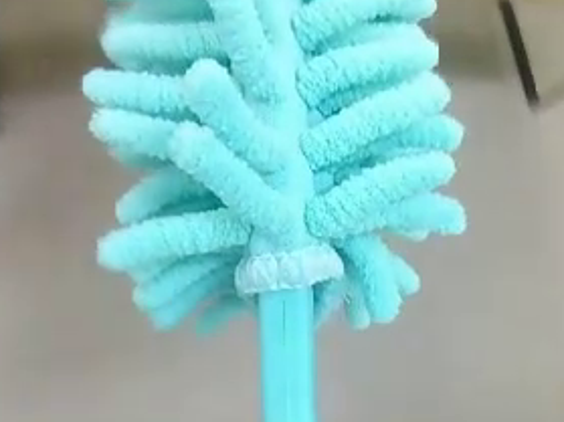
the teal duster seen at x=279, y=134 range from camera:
116 mm.
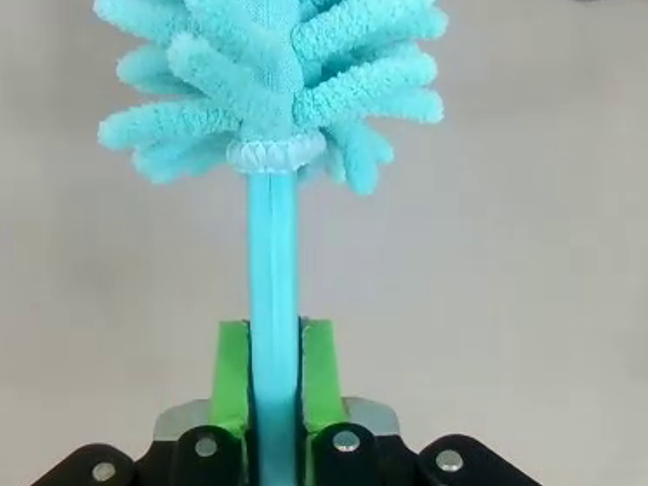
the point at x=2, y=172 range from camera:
317 mm.
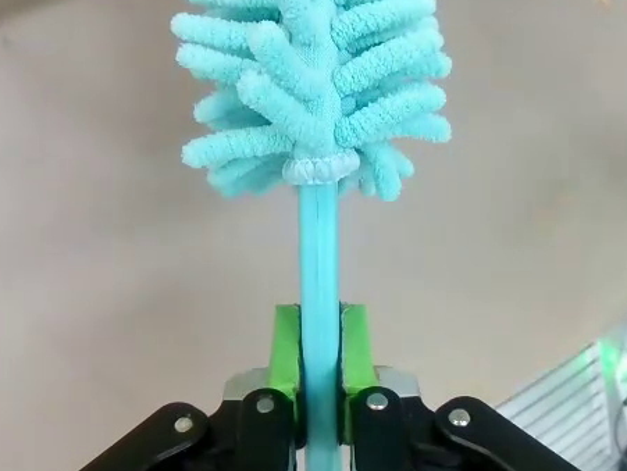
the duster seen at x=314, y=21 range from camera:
104 mm.
